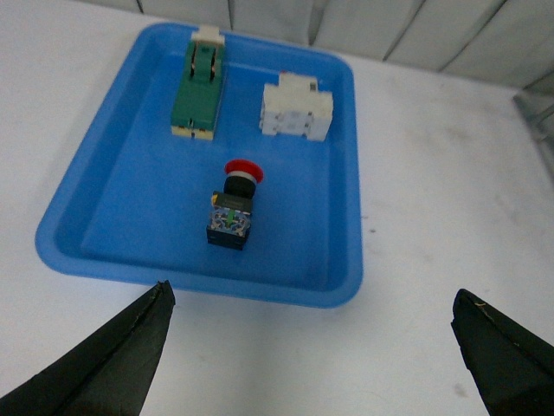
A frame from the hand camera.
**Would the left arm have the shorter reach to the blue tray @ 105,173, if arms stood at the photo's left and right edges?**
yes

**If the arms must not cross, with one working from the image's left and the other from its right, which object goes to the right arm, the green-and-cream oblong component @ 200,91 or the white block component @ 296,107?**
the white block component

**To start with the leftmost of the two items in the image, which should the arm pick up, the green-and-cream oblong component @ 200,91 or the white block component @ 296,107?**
the green-and-cream oblong component

